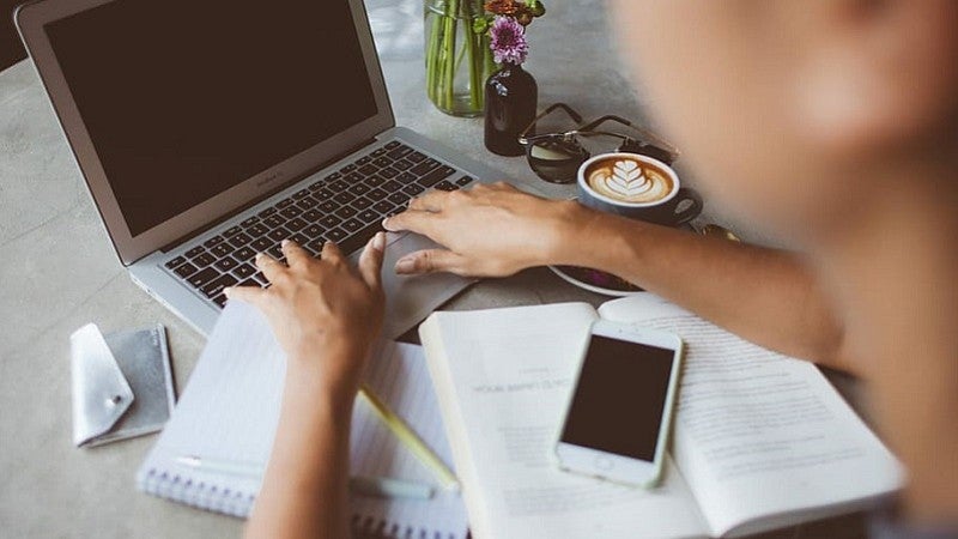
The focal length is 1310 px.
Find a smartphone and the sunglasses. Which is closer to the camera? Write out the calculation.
Smartphone: pixel (622, 405), depth ≈ 86.6 cm
Sunglasses: pixel (586, 144), depth ≈ 119.6 cm
Compare the depths: 86.6 < 119.6
Closer: smartphone
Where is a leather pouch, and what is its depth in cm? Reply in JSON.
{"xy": [119, 383], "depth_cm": 90.9}
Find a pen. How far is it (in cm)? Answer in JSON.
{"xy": [356, 482], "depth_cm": 82.9}
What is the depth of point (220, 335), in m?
0.924
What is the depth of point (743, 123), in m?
0.624
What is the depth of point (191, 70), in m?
1.015
